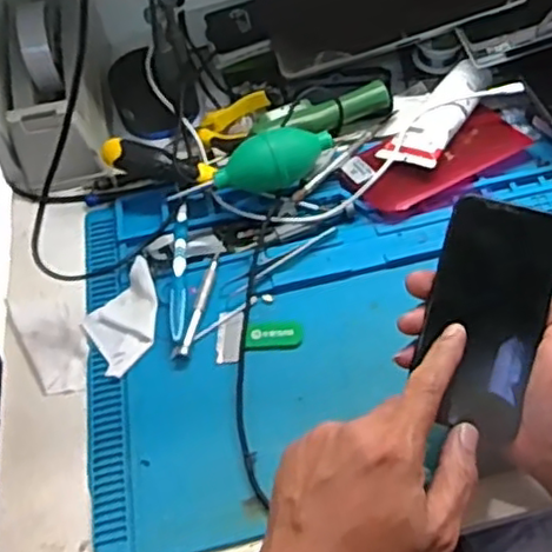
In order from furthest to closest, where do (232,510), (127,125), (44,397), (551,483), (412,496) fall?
1. (127,125)
2. (44,397)
3. (232,510)
4. (551,483)
5. (412,496)

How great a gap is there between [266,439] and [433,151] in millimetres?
279

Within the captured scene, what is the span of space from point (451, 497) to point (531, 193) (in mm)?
325

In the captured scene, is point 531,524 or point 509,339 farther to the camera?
point 531,524

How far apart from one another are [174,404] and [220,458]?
0.191ft

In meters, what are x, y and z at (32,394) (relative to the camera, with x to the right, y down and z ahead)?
(-0.183, 0.089, 0.593)

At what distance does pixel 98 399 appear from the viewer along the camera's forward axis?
0.580 m

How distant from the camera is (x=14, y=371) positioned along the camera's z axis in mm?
605

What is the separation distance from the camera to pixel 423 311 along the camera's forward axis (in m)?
0.483

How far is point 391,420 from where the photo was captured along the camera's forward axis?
41.2 centimetres

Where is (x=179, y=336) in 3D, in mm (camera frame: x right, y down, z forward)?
(-74, 45, 592)

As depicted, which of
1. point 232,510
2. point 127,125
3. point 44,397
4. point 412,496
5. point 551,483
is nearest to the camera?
point 412,496

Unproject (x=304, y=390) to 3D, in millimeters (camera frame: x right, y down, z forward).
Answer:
(23, 84, 562)

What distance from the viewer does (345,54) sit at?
26.65 inches

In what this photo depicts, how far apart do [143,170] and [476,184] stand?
0.296 metres

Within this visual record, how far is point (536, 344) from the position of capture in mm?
456

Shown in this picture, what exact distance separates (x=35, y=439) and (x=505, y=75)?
0.535 m

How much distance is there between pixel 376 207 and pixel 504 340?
0.205 metres

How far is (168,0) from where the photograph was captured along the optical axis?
658 mm

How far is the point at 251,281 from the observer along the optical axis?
0.610 metres

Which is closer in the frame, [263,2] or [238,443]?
[238,443]

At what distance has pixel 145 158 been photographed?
65.4cm
